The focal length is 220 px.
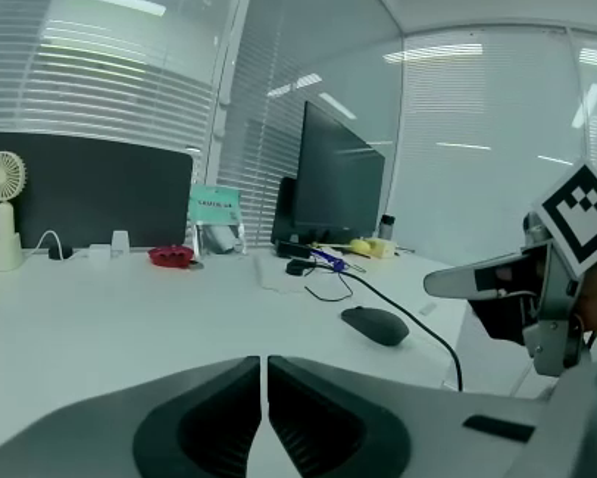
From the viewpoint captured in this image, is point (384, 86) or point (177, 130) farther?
point (384, 86)

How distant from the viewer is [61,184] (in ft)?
0.930

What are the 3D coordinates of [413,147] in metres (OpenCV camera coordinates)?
(0.782, -0.608, 1.397)

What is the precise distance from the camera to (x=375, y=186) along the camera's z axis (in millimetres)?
997

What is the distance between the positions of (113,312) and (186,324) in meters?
0.099

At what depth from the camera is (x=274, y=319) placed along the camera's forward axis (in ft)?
1.015

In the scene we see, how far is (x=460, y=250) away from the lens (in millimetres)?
1239

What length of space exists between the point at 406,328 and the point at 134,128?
692mm

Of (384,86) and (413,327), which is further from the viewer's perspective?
(384,86)

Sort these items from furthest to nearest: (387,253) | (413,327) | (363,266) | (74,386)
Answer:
(387,253)
(363,266)
(413,327)
(74,386)

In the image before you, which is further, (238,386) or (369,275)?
(369,275)

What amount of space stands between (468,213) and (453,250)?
0.237 metres

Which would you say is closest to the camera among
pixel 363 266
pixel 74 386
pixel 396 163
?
pixel 74 386

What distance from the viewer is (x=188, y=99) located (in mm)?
498

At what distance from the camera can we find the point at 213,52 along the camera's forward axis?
508mm

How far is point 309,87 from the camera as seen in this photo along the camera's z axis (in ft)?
2.609

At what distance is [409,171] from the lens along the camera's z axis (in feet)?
4.680

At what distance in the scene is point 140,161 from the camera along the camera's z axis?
39.8 cm

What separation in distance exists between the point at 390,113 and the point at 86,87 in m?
1.552

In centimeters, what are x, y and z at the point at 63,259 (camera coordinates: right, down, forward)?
(-46.0, 3.6, 29.5)

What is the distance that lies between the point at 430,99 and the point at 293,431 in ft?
6.008

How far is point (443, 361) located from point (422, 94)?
5.548 feet

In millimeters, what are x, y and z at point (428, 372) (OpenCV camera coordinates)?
(172, 167, 244)
